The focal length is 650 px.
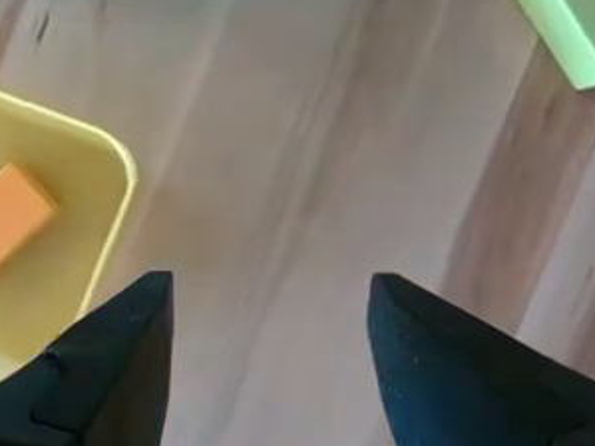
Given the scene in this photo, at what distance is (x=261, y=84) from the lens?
0.951ft

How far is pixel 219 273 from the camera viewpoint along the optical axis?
29.4 centimetres

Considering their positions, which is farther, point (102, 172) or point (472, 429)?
point (102, 172)

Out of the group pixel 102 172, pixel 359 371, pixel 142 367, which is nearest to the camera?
pixel 142 367

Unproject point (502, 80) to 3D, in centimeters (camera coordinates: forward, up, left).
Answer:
(30.2, 6.5, -9.2)

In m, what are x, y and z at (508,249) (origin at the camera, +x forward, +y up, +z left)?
(0.308, -0.012, -0.095)

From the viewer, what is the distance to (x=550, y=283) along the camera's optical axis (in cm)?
31.1

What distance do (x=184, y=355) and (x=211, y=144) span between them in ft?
0.319

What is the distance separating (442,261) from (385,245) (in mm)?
28

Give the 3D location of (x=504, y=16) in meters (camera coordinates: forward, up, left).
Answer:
(0.300, 0.094, -0.093)

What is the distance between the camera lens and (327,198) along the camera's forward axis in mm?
297

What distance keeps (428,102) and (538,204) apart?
6.9 cm

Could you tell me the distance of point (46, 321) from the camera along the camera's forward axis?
0.286 metres

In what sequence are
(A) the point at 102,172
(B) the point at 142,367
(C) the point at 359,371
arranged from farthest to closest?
(C) the point at 359,371 → (A) the point at 102,172 → (B) the point at 142,367

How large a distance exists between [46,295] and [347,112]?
160mm

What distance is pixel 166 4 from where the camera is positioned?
0.926 ft

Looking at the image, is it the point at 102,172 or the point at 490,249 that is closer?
the point at 102,172

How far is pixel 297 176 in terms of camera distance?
29.5 centimetres

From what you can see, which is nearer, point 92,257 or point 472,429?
point 472,429

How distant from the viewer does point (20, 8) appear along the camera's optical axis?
275 millimetres

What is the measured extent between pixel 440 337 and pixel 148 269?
0.224 meters

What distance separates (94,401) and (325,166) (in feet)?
0.785

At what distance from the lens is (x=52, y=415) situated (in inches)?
2.33
